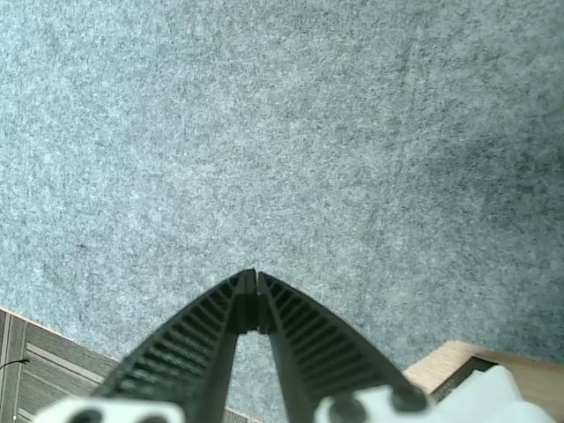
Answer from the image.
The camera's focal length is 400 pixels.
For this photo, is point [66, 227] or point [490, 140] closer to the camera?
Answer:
point [490, 140]
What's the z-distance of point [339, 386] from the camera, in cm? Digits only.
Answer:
8.1
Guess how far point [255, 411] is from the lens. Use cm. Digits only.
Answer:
26.5
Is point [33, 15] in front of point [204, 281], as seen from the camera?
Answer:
nope
